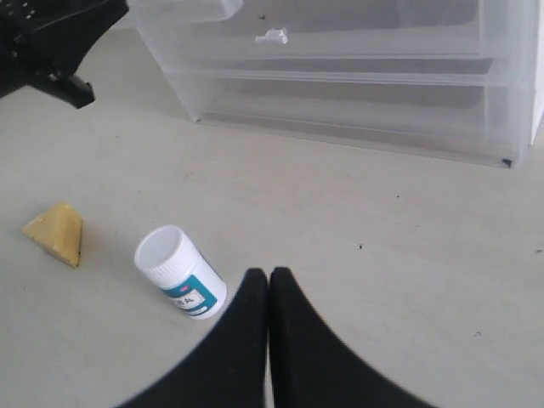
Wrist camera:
- To open up the sideways distance to the sponge, should the arm shift right or left as seen by the wrist camera?
- right
- Which direction, left or right from the camera's perspective, does the tab handle travel if someone pushes it directly toward the bottle at column 180, row 272?
- left
- Relative to the bottle at column 180, row 272, is a leftward gripper move in the camera view a move away from or toward it?
- toward
- In a depth image where larger numbers mean farther from the camera, which would have the smaller value, the sponge or the bottle at column 180, row 272?
- the bottle
- In a copy of this image mirrored left-to-right, is the sponge to the left or right of the tab handle?
- right
- Suppose one were moved onto the camera's line of sight to the other, both keeping their distances. Which of the bottle at column 180, row 272 or the sponge would do the blocking?
- the bottle
